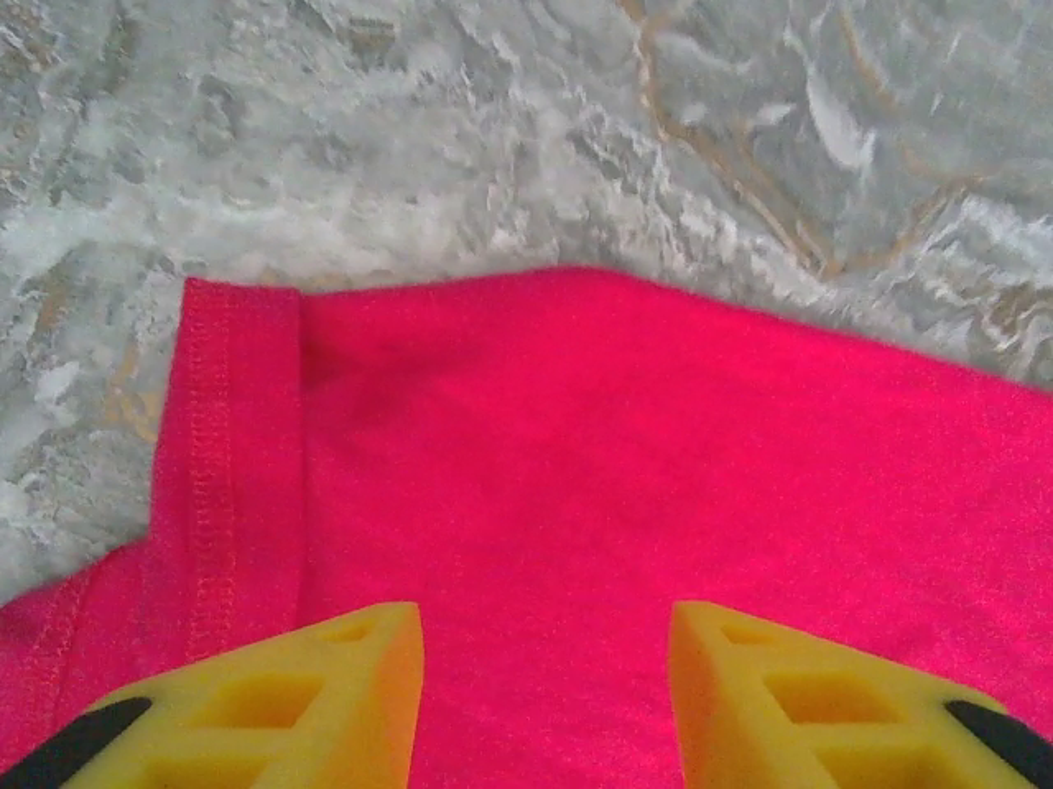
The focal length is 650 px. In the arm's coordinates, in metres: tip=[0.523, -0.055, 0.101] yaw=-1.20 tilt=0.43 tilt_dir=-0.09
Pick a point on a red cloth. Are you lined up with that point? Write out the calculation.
Red cloth: at (543, 456)
Where the gripper would land: (485, 515)
Gap right in the picture ≈ 0.015 m
Gap up in the picture ≈ 0.014 m
Picture right, in the arm's axes = (cos(yaw), sin(yaw)) = (cos(-1.20), sin(-1.20)) = (0.362, -0.932)
Picture up, in the arm's axes = (-sin(yaw), cos(yaw)) = (0.932, 0.362)
Move = gap right * picture right + gap up * picture up = 0.015 * (0.362, -0.932) + 0.014 * (0.932, 0.362) = (0.018, -0.009) m
Goal = tip + move = (0.523, -0.055) + (0.018, -0.009) = (0.541, -0.064) m
Length of the move = sqrt(0.018^2 + (-0.009)^2) = 0.02012 m
Lined up (within 0.02 m)? 0.02012 >= 0.02, so no
